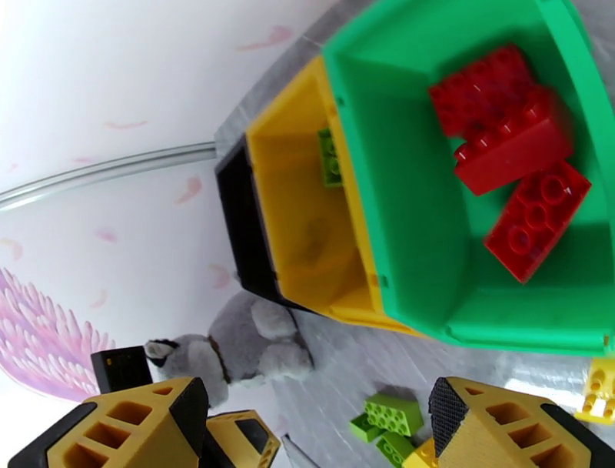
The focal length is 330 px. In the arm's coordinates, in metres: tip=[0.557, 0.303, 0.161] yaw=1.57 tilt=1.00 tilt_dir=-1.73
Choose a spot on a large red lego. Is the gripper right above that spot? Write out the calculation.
Large red lego: at (541, 208)
Where the gripper would land: (517, 277)
Gap right in the picture ≈ 0.013 m
Gap up in the picture ≈ 0.046 m
Picture right, in the arm's axes = (cos(yaw), sin(yaw)) = (cos(1.57), sin(1.57)) = (0.001, 1.000)
Picture up, in the arm's axes = (-sin(yaw), cos(yaw)) = (-1.000, 0.001)
Move = gap right · picture right + gap up · picture up = 0.013 · (0.001, 1.000) + 0.046 · (-1.000, 0.001) = (-0.046, 0.013) m
Goal = tip + move = (0.557, 0.303) + (-0.046, 0.013) = (0.511, 0.316) m
Distance to move = √((-0.046)² + 0.013²) = 0.048 m
Lined up (within 0.02 m)? 0.048 ≥ 0.02, so no
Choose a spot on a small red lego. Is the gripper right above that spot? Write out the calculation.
Small red lego: at (473, 98)
Where the gripper would land: (517, 277)
Gap right in the picture ≈ -0.032 m
Gap up in the picture ≈ 0.095 m
Picture right, in the arm's axes = (cos(yaw), sin(yaw)) = (cos(1.57), sin(1.57)) = (0.001, 1.000)
Picture up, in the arm's axes = (-sin(yaw), cos(yaw)) = (-1.000, 0.001)
Move = gap right · picture right + gap up · picture up = -0.032 · (0.001, 1.000) + 0.095 · (-1.000, 0.001) = (-0.095, -0.032) m
Goal = tip + move = (0.557, 0.303) + (-0.095, -0.032) = (0.462, 0.271) m
Distance to move = √((-0.095)² + (-0.032)²) = 0.100 m
Lined up (within 0.02 m)? 0.100 ≥ 0.02, so no
